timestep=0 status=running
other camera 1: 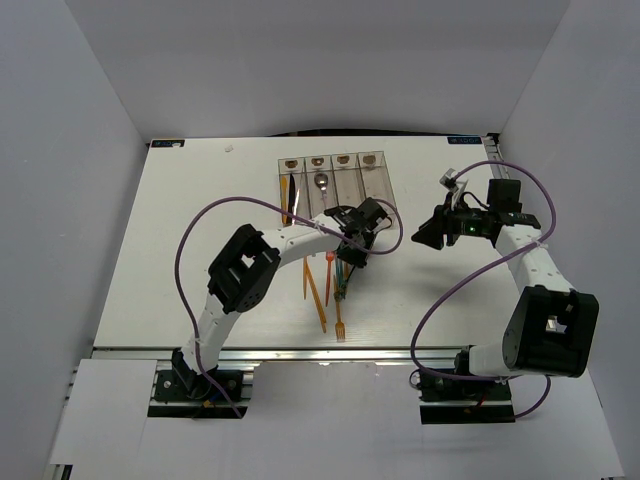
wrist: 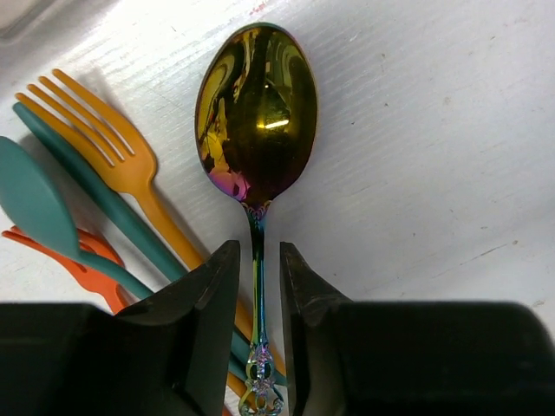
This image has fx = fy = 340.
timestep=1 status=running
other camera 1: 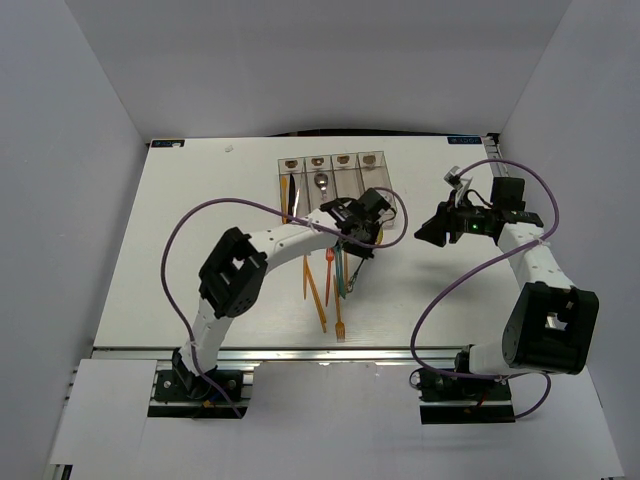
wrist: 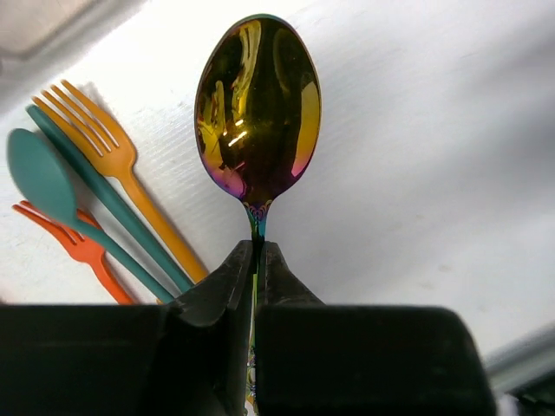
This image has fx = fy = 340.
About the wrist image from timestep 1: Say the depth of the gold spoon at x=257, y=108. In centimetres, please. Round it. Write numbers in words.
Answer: eleven centimetres
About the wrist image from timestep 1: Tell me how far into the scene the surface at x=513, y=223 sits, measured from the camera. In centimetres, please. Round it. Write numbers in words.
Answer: twenty-two centimetres
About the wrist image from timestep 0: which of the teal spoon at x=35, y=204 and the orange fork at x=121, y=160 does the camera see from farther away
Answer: the orange fork
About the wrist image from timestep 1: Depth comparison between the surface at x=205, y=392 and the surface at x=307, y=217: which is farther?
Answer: the surface at x=307, y=217
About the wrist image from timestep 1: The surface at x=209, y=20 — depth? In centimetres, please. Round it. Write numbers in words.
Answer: sixteen centimetres
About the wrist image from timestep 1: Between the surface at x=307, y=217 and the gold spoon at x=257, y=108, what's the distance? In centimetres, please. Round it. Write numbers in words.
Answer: ten centimetres
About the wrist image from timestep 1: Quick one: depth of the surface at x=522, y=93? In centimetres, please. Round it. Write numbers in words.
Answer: nineteen centimetres
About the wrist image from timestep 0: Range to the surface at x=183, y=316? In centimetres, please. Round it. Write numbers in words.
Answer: seven centimetres
